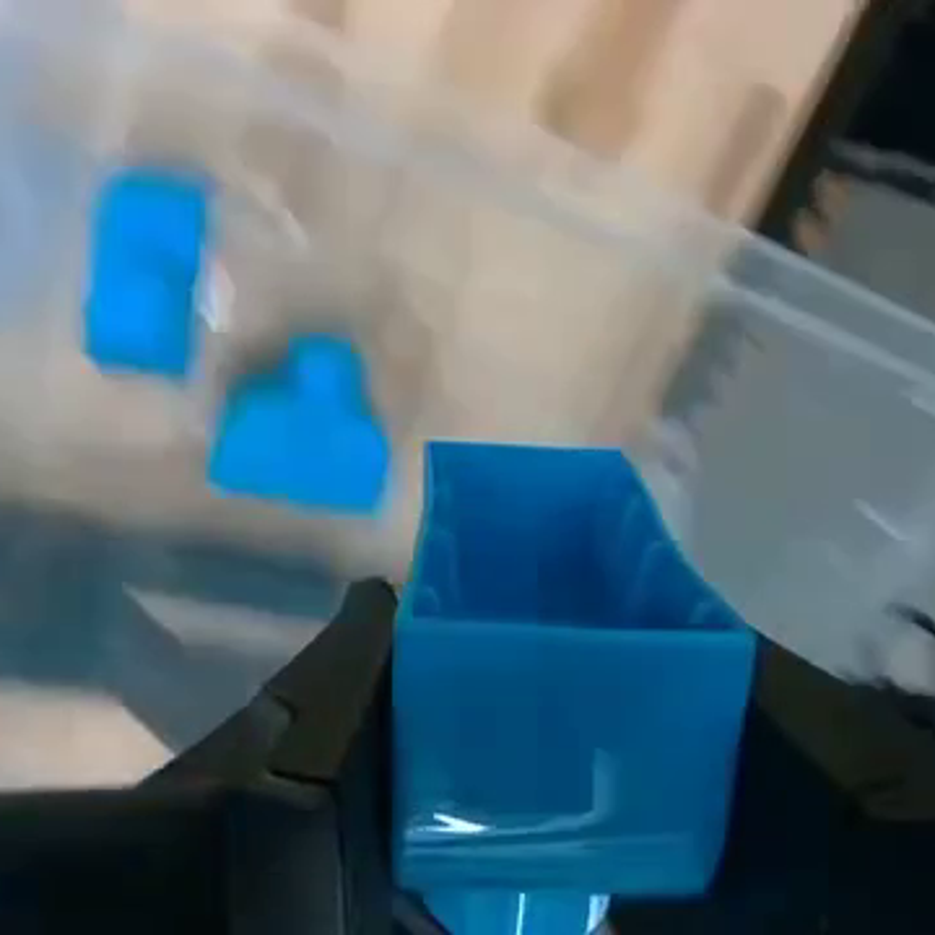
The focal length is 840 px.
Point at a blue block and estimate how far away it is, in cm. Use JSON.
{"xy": [564, 681], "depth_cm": 7.5}
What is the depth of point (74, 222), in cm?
27.5
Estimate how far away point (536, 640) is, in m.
0.075
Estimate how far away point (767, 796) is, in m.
0.073
